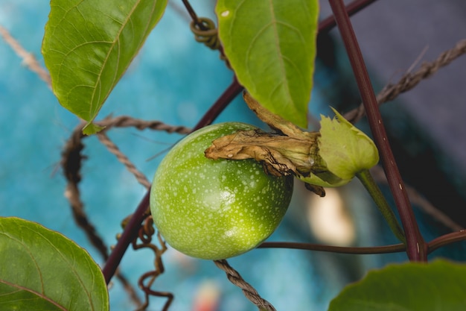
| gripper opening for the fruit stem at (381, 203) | 3 millimeters |
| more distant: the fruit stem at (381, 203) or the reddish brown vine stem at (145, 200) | the reddish brown vine stem |
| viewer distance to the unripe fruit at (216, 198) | 261 millimeters |
